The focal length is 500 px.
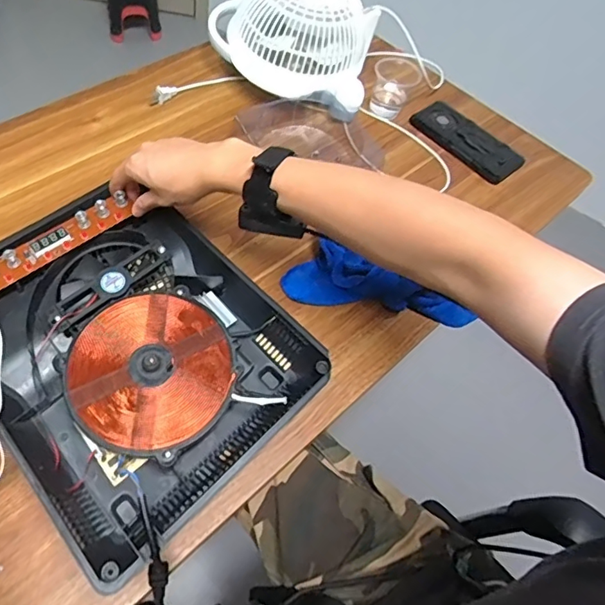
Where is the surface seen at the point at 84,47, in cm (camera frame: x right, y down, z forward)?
(-100.3, -117.6, 207.6)

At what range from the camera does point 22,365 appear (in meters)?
0.478

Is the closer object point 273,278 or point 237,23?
point 273,278

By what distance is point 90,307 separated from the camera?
496 millimetres

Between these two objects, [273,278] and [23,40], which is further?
[23,40]

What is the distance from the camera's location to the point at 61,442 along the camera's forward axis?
45.6 cm

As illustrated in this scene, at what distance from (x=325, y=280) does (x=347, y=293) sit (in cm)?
2.9

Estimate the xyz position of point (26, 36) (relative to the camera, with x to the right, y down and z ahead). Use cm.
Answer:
(-125.6, -121.2, 201.4)

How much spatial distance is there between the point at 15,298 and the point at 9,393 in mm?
103

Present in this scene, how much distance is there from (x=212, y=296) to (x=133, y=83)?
44.4cm

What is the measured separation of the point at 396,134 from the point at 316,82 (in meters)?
0.150

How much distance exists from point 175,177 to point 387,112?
458mm

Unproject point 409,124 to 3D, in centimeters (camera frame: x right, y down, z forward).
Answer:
(16.7, -28.4, 79.0)

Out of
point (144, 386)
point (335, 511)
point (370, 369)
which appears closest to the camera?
point (144, 386)

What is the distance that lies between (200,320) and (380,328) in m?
0.214

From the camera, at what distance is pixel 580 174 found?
0.783 metres

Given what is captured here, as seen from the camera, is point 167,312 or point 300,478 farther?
point 300,478

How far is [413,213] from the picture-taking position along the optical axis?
0.395m

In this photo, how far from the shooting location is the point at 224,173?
1.506 ft

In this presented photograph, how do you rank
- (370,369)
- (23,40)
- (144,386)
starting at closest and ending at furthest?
1. (144,386)
2. (370,369)
3. (23,40)

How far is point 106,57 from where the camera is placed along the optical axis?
82.95 inches

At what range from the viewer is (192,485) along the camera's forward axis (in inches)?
18.50

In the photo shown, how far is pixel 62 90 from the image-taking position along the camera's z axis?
214.1 centimetres
